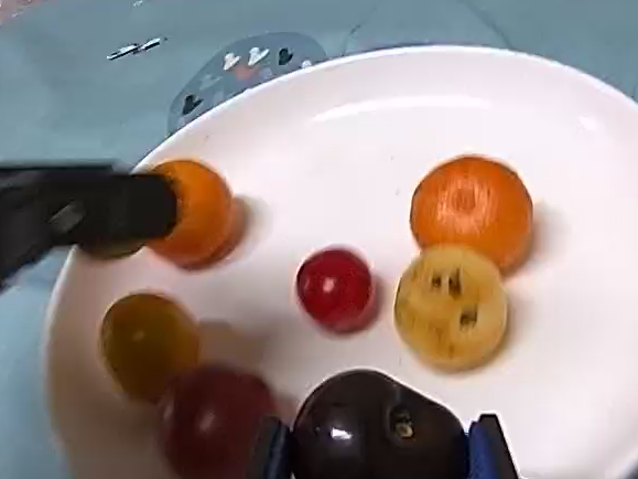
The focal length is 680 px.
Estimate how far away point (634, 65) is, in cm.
31.6
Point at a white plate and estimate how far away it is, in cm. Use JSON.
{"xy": [328, 149], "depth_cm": 31.8}
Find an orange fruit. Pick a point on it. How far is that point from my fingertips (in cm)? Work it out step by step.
Where the fingertips would meet: at (390, 452), depth: about 12.9 cm
Orange fruit: at (476, 204), depth: about 23.3 cm
Ahead = object depth - fingertip depth = 23.3 - 12.9 = 10.4 cm
Right of the fingertips: about 3.1 cm
Down from the fingertips: about -5.8 cm
Distance = sqrt(ahead^2 + right^2 + down^2) = sqrt(10.4^2 + 3.1^2 + (-5.8)^2) = 12.3 cm
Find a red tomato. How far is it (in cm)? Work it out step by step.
Pixel: (335, 284)
Opposite edges: (308, 258), (369, 319)
Size in pixels = sqrt((369 - 308)^2 + (319 - 258)^2) = 86 px
True size: about 3.1 cm
Distance = focal length * true size / size in pixels = 680 * 3.1 / 86 = 24.5 cm
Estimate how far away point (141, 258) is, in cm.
29.3
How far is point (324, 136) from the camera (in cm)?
32.2
